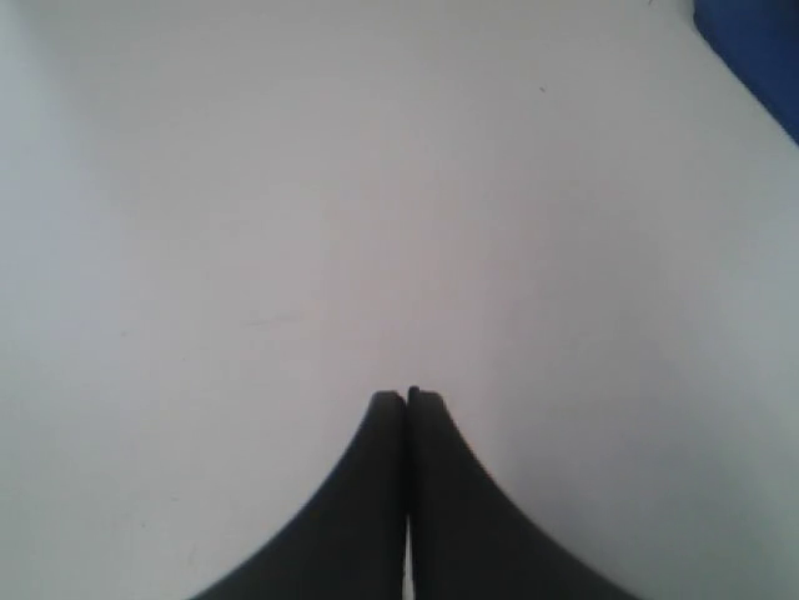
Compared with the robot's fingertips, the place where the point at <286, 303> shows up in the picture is higher.
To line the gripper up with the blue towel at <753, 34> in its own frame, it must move 7.5 cm up.
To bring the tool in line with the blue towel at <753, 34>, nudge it right.
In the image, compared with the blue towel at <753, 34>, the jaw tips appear lower.
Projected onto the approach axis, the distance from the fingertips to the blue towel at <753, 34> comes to 32.4 cm.
